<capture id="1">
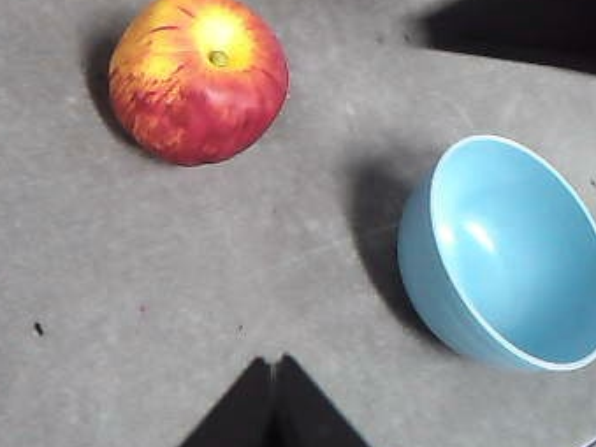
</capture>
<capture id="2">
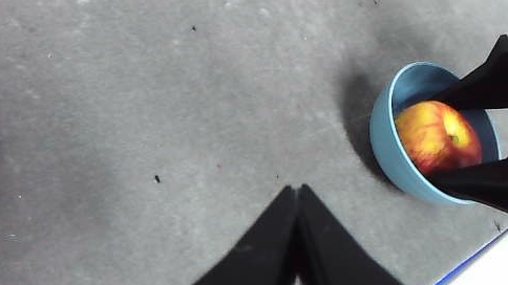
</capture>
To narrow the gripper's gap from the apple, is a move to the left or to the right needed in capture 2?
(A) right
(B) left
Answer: A
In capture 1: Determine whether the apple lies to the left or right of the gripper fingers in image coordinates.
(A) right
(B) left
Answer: B
